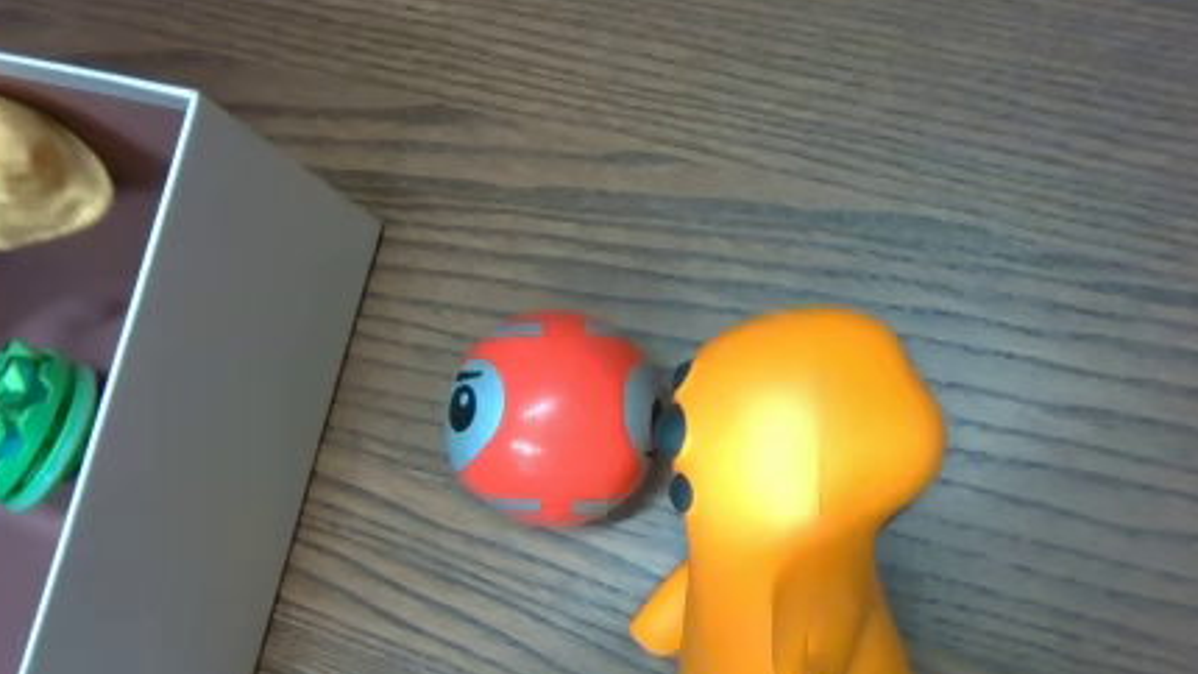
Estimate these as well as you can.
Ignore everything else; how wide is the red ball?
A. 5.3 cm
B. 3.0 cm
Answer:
A.
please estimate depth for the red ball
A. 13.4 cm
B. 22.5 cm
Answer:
B.
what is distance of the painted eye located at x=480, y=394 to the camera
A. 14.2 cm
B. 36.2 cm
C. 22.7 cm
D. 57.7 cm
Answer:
C.
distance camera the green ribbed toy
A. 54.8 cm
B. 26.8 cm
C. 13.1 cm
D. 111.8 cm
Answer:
B.
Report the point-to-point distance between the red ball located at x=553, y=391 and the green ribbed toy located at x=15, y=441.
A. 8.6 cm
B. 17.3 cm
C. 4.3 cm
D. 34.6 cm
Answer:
B.
